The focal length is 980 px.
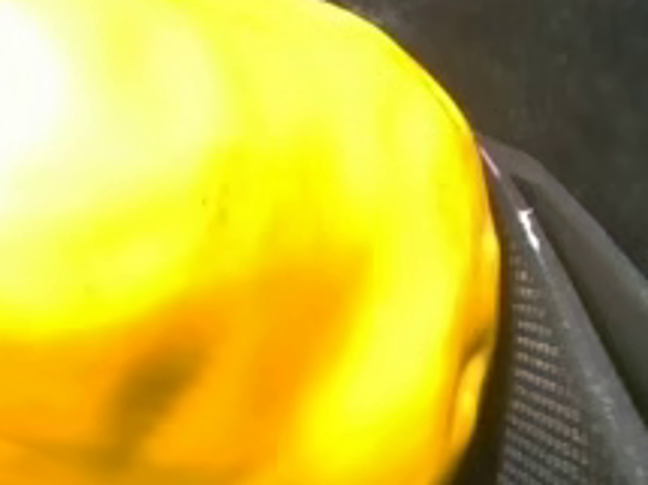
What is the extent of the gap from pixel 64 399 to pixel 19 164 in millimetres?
19

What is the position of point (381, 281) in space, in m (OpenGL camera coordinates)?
(0.004, -0.003, -0.089)

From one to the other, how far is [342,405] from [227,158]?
0.026 meters

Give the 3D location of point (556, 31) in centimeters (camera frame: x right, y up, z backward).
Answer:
(3.3, 3.2, -15.7)

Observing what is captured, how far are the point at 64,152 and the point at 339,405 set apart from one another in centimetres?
3.5

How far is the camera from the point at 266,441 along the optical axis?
0.084 m

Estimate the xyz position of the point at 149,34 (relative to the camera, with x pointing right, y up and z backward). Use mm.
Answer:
(-13, 15, -72)

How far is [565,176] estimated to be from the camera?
150mm

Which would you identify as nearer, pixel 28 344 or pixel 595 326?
pixel 28 344

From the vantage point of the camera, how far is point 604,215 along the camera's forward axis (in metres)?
0.150

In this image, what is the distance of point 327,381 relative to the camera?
86 mm

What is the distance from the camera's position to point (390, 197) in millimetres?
92

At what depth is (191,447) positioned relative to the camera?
0.081 m

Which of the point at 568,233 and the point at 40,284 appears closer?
the point at 40,284

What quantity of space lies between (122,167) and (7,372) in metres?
0.018

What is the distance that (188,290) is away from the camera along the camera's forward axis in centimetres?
7.1

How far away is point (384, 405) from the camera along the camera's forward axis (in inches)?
3.52

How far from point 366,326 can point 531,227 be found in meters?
0.027

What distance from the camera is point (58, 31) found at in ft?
0.224
